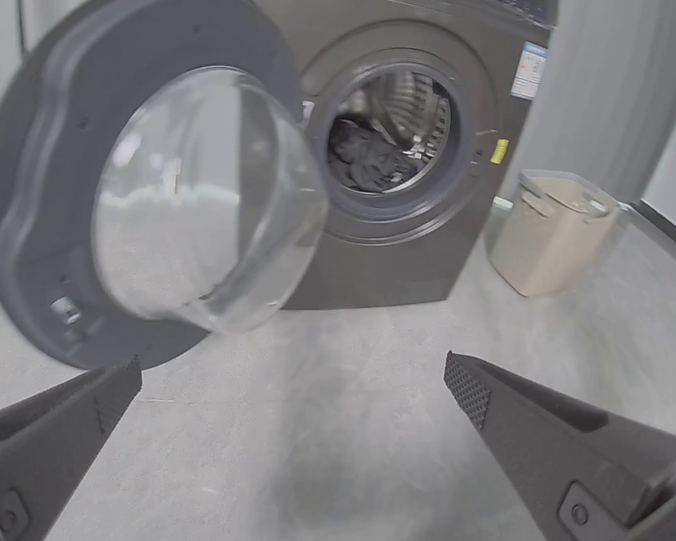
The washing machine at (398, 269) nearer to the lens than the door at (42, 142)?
no
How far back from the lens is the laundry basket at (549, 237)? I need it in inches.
Estimated at 35.9 inches.
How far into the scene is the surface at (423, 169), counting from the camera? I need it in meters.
Maybe 0.721 meters.
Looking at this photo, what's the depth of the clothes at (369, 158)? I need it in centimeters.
Depth: 70.8 centimeters.
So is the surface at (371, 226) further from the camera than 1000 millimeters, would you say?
no
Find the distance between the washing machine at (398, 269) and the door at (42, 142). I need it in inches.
Somewhere around 29.5 inches.
